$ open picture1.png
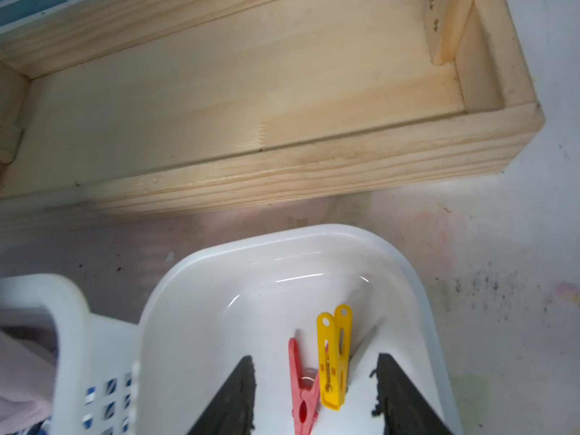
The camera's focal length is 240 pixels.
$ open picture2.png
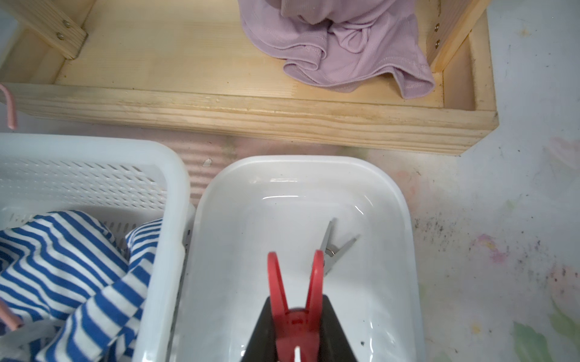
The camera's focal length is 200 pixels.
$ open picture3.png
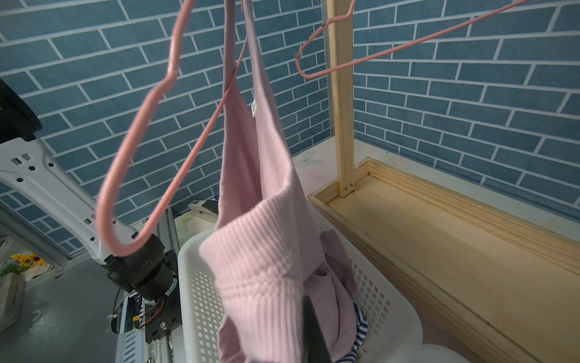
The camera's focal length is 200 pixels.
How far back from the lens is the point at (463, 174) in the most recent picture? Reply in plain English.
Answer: From the lens, the point at (463, 174) in the most recent picture is about 23.1 in away.
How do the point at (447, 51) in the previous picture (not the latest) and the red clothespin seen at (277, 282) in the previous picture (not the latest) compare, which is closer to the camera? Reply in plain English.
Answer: Comparing how far the point at (447, 51) in the previous picture (not the latest) and the red clothespin seen at (277, 282) in the previous picture (not the latest) are from the camera, the nearer is the red clothespin seen at (277, 282) in the previous picture (not the latest).
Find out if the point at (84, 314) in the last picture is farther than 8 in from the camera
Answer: Yes.
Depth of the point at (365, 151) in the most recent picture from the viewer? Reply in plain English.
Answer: The distance from the camera to the point at (365, 151) in the most recent picture is 29.1 in.
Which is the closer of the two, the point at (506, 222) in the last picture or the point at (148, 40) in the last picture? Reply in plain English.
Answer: When the point at (506, 222) in the last picture and the point at (148, 40) in the last picture are compared by distance to the camera, the closer is the point at (506, 222) in the last picture.
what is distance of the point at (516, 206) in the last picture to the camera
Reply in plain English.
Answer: The point at (516, 206) in the last picture sits 18.6 in from the camera.
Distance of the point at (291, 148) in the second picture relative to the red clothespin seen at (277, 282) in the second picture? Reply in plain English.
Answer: A string stretched from the red clothespin seen at (277, 282) in the second picture to the point at (291, 148) in the second picture would measure 7.0 in.
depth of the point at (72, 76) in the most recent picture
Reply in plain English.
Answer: The point at (72, 76) in the most recent picture has a depth from the camera of 18.1 in.
